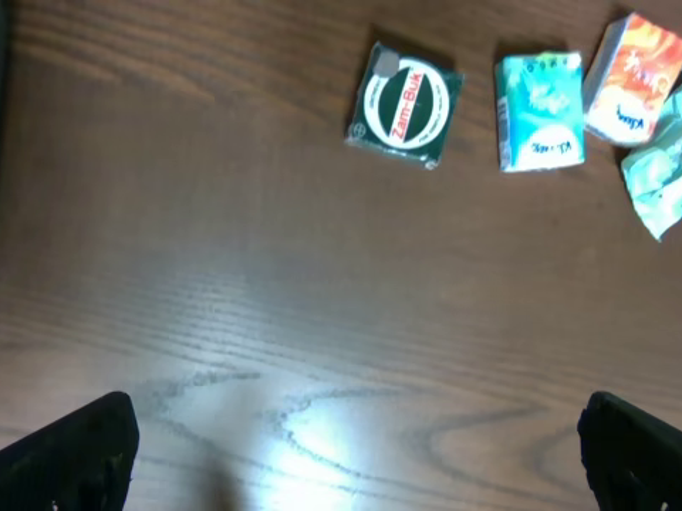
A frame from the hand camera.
Question: What move in the plane normal to the approach direction makes the tool tip face the teal packet at (539, 78) head-on?
Answer: Right by 4.8 inches and up by 1.8 inches.

Question: After a 24 inches push forward along its pointing axis, is the end effector still shy of the teal packet at (539, 78)? Reply YES or NO.
Answer: NO.

